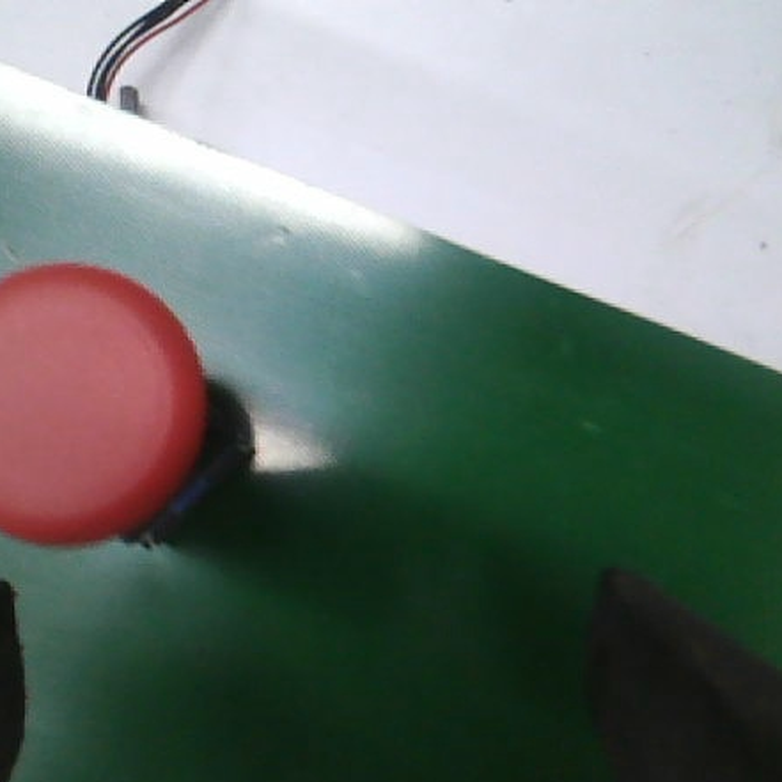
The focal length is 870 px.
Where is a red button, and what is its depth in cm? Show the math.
Location: (66, 391)
Opposite edges: (65, 265), (65, 543)
Apparent size = 543 - 265 = 278 px
True size ≈ 2.9 cm
Distance = focal length * true size / apparent size = 870 * 2.9 / 278 = 9.1 cm
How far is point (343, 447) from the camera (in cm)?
19.3
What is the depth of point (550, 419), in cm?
19.5
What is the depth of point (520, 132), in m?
0.275
